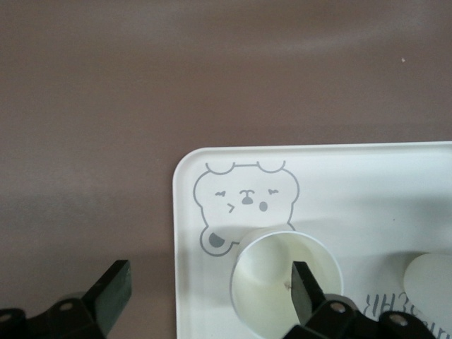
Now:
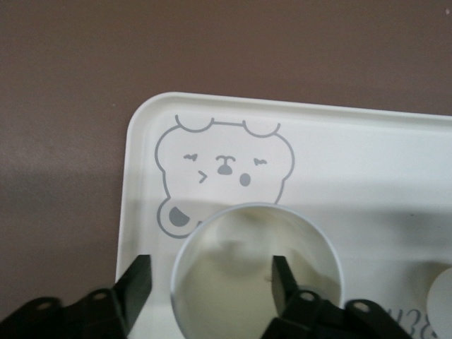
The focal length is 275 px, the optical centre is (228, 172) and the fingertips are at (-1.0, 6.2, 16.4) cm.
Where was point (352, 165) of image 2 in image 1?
[343, 186]
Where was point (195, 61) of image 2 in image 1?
[216, 121]
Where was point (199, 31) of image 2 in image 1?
[217, 98]
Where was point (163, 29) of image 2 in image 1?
[189, 99]
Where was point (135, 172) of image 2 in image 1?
[181, 210]
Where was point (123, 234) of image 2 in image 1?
[178, 258]
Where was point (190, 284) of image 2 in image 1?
[232, 292]
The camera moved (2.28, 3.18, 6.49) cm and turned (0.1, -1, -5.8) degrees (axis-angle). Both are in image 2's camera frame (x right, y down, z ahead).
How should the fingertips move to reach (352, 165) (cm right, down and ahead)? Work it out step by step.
In image 1: (343, 186)
Lens distortion: small
With the camera's turn undone = (343, 186) rotated by (-0.1, 1, 5.8) degrees = (347, 198)
Parallax in y = 198 - 165 = 33 px
Pixels from centre = 198 - 172 = 26 px
Depth = (focal length * move down - pixels from centre * move ahead) / parallax = (275 * 3.18 - 26 * 6.49) / 33 = (874.5 - 168.74) / 33 = 705.76 / 33 = 21.4 cm
Right of the camera ~ 9.8 cm
Down from the camera ~ -0.5 cm
Offset = (right, down, depth) - fingertips = (9.8, -0.5, 21.4) - (-1.0, 6.2, 16.4) = (10.8, -6.7, 5.0) cm
Between the fingers? no
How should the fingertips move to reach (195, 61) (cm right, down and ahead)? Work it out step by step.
In image 1: (216, 121)
Lens distortion: small
With the camera's turn undone = (216, 121) rotated by (-0.1, 1, 5.8) degrees = (226, 121)
Parallax in y = 121 - 61 = 60 px
Pixels from centre = 121 - 172 = -51 px
Depth = (focal length * move down - pixels from centre * move ahead) / parallax = (275 * 3.18 - (-51) * 6.49) / 60 = (874.5 - (-330.99)) / 60 = 1205.49 / 60 = 20.1 cm
Right of the camera = (x - centre x) * depth / focal length = (195 - 228) * 20.1 / 275 = -2.4 cm
Down from the camera = (y - centre y) * depth / focal length = (61 - 172) * 20.1 / 275 = -8.1 cm
Offset = (right, down, depth) - fingertips = (-2.4, -8.1, 20.1) - (-1.0, 6.2, 16.4) = (-1.4, -14.3, 3.7) cm
Between the fingers? no
